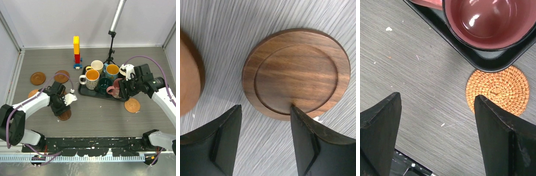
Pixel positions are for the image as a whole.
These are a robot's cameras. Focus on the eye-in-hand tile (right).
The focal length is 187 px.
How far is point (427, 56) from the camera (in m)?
0.30
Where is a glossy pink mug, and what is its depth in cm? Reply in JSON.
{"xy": [493, 6], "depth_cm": 26.4}
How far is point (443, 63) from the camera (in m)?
0.30
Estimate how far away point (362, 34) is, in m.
0.31
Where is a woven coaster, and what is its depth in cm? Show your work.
Pixel: (497, 89)
Opposite edges: (465, 87), (529, 91)
Apparent size = √((529 - 465)² + (91 - 87)²) = 64 px
Physical size ≈ 9.6 cm
Depth = focal length · physical size / apparent size = 187 · 9.6 / 64 = 28.1 cm
